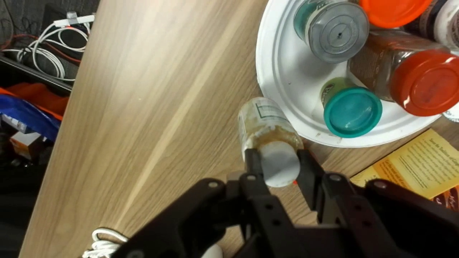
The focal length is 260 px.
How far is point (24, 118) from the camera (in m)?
1.15
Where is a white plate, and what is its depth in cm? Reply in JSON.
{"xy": [287, 82], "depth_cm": 28.5}
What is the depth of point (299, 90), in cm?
29.1
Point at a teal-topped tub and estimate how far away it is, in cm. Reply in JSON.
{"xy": [353, 111], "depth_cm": 24.9}
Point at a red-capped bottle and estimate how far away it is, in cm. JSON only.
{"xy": [426, 82], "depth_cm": 17.2}
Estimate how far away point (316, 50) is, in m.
0.21
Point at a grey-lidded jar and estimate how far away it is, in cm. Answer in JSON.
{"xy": [338, 34], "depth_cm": 19.9}
